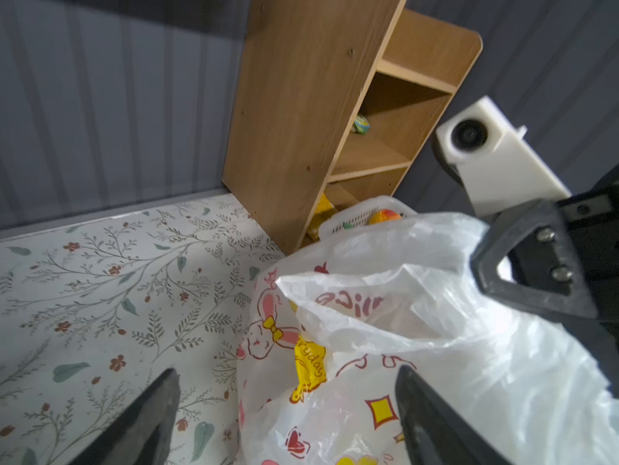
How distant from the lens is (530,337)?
0.453 feet

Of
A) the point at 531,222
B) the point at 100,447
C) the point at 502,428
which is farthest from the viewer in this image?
the point at 531,222

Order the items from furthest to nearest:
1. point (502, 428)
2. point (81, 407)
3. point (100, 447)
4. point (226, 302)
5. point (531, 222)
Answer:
point (226, 302) > point (81, 407) > point (531, 222) > point (502, 428) > point (100, 447)

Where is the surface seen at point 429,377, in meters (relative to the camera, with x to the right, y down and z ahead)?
(0.061, 0.070, 0.141)

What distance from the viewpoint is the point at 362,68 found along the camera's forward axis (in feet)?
1.063

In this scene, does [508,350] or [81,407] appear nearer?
[508,350]

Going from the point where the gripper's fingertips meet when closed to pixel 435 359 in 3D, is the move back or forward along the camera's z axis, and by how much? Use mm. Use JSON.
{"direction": "forward", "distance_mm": 46}

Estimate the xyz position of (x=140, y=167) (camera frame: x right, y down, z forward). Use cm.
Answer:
(-31.0, -11.2, 45.0)

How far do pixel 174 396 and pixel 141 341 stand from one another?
0.284 metres

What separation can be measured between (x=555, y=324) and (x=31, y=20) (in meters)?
0.529

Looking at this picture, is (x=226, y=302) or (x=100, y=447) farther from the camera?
(x=226, y=302)

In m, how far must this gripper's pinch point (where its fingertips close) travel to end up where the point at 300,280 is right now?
0.059

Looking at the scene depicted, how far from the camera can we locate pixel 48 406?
23.6 cm

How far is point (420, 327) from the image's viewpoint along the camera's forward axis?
0.137 metres

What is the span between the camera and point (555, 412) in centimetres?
12.7

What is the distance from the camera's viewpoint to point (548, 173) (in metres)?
0.182

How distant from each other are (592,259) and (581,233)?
0.015 metres

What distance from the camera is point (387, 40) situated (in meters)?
0.306

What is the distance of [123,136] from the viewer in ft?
1.314

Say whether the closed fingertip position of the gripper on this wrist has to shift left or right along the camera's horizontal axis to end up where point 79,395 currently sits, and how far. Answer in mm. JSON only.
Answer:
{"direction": "left", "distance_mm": 232}

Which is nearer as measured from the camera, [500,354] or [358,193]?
[500,354]

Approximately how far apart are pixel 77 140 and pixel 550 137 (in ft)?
2.584

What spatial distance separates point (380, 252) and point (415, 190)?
23.01 inches

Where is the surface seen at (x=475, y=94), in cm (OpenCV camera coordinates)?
(33.1, -26.1, 56.0)

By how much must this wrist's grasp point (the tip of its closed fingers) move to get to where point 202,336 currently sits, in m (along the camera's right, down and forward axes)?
(-0.135, 0.080, 0.246)

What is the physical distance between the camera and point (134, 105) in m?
0.386

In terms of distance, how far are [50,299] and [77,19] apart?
325mm
